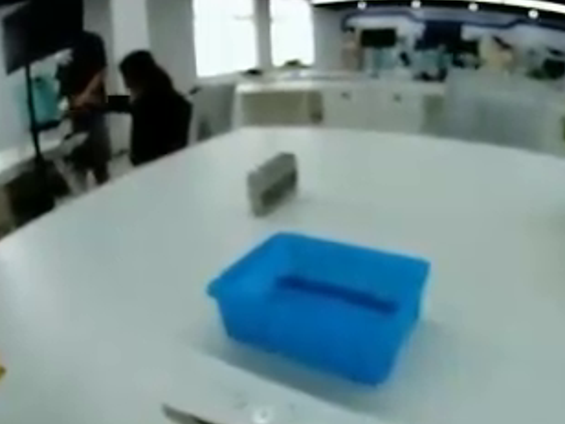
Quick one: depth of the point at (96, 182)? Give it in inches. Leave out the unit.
99.8
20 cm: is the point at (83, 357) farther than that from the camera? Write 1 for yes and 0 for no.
1
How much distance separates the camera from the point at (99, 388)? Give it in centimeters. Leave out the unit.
29.6
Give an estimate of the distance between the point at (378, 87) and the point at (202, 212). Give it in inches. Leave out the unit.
92.6
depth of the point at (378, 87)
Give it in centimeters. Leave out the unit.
266.0
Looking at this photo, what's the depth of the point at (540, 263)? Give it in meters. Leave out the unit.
0.400
